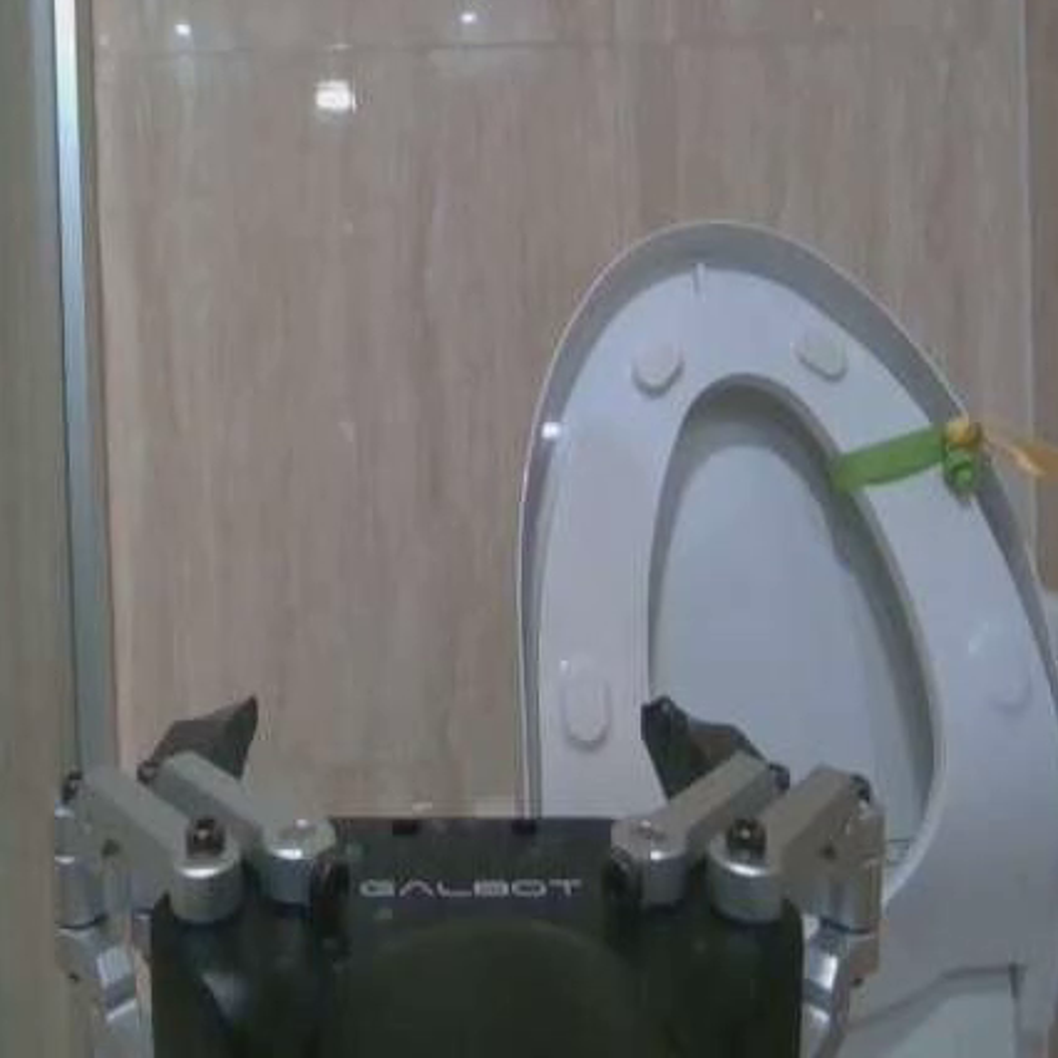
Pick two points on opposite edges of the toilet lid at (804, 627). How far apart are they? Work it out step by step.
True size ≈ 36.8 cm
Edge pixels: (523, 636), (1042, 620)
Size in pixels = √((1042 - 523)² + (636 - 620)²) = 519 px
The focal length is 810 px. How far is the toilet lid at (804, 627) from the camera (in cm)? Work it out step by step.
Distance = focal length · true size / size in pixels = 810 · 36.8 / 519 = 57.4 cm
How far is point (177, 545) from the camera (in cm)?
91.7
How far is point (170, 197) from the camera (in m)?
0.938
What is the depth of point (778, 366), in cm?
62.2
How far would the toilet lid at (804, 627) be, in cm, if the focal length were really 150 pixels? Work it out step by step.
Distance = focal length · true size / size in pixels = 150 · 36.8 / 519 = 10.6 cm
